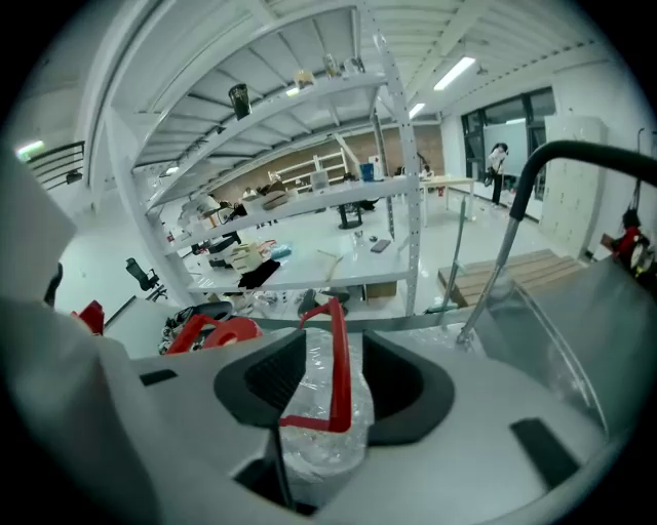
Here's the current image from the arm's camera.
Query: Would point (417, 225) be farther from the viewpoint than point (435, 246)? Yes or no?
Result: no
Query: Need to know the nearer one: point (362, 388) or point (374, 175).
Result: point (362, 388)
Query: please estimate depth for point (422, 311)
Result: 1177 mm
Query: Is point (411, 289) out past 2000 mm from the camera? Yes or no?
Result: no
